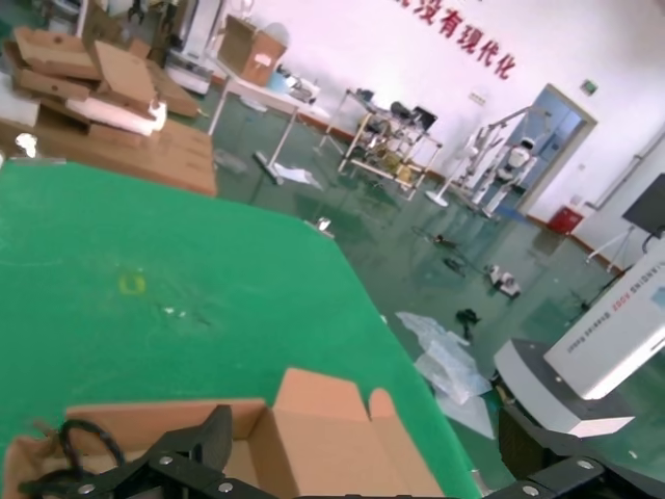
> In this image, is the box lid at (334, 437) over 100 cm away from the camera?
nope
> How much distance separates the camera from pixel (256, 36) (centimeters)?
I'd say 239.5 cm.
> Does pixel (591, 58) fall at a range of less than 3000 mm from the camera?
nope
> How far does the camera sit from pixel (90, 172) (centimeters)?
That's 68.7 cm.
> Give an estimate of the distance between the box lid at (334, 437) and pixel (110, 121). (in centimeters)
Close to 157.3 cm.
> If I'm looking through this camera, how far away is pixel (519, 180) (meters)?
Its depth is about 5.519 m.
